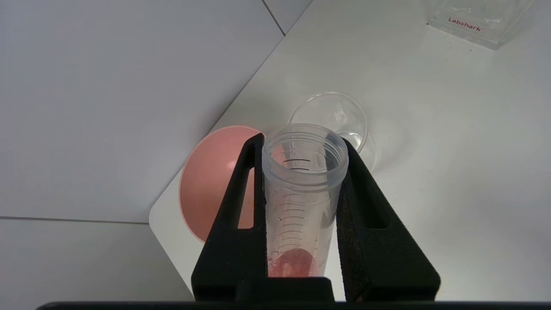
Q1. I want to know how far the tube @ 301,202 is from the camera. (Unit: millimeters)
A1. The z-distance from the camera to the tube @ 301,202 is 101 millimeters.

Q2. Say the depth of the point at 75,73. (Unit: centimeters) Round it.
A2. In this image, the depth of the point at 75,73 is roughly 28 centimeters.

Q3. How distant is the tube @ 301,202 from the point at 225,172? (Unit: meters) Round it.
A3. In the real scene, the point at 225,172 and the tube @ 301,202 are separated by 0.31 meters, point to point.

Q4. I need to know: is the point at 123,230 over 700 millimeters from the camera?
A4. no

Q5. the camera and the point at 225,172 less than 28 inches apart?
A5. yes

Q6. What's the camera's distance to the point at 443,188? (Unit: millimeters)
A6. The range from the camera to the point at 443,188 is 306 millimeters.

